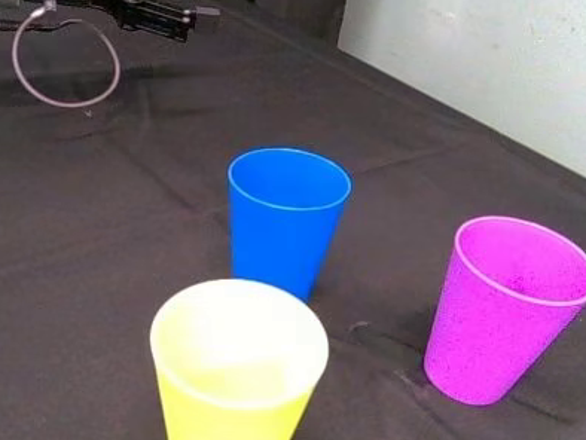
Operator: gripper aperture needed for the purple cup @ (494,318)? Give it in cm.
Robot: approx. 5.7 centimetres
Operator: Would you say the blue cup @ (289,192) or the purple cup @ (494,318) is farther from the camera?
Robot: the blue cup
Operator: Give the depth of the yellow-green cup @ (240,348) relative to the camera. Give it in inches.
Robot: approx. 9.4 inches
